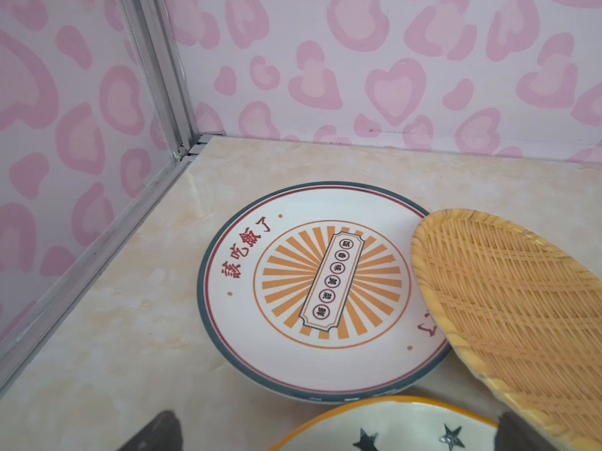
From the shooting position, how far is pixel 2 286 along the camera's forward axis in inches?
11.71

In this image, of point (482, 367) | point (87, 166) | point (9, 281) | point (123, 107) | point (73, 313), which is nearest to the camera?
point (482, 367)

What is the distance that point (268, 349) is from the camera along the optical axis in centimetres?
20.9

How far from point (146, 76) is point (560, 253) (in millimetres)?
490

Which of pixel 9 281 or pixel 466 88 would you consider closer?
pixel 9 281

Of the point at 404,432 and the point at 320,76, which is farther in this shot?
the point at 320,76

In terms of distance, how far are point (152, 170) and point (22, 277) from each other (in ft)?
0.639

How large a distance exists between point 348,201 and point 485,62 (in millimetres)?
235

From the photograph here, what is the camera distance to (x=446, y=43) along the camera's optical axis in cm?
36.8

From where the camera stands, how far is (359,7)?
370mm

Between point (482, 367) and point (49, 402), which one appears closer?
point (482, 367)

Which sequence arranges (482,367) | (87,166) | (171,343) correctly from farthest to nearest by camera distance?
(87,166), (171,343), (482,367)

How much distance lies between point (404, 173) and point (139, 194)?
0.333 meters

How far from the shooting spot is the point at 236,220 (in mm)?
292

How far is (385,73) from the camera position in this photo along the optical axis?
40.1 centimetres

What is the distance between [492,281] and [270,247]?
0.178 m

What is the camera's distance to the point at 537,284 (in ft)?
0.762

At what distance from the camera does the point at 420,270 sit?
0.189m

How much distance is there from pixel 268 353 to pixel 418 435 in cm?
9.7

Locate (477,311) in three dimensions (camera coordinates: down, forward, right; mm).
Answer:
(52, 197, 114)

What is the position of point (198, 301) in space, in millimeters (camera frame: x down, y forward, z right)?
(49, 228, -68)

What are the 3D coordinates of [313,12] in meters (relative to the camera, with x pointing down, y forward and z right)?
(-0.225, 0.384, 0.017)

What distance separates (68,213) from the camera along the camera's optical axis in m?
0.354
